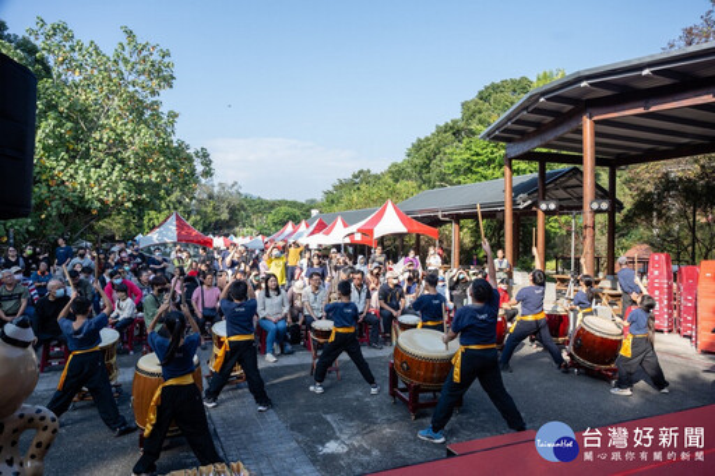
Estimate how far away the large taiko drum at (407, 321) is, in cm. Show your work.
Opposite edges: (397, 322), (419, 322)
Physical size ≈ 38.2 cm
Apparent size = 419 - 397 = 22 px
Focal length ≈ 460 px
Depth = focal length * physical size / apparent size = 460 * 38.2 / 22 = 798.7 cm
